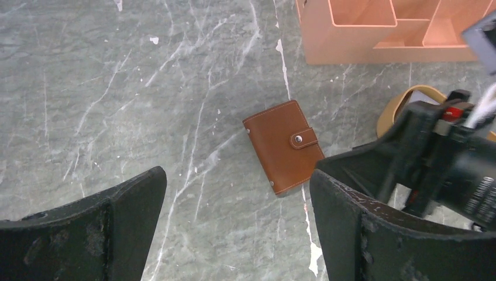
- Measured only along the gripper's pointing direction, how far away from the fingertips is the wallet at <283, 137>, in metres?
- ~0.130m
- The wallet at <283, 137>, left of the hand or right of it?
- right
